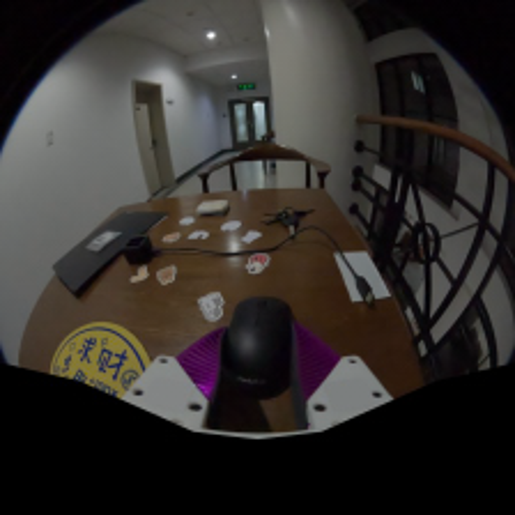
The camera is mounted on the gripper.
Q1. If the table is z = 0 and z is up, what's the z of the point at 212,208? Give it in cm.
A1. 1.6 centimetres

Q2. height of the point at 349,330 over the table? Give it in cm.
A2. 0.0 centimetres

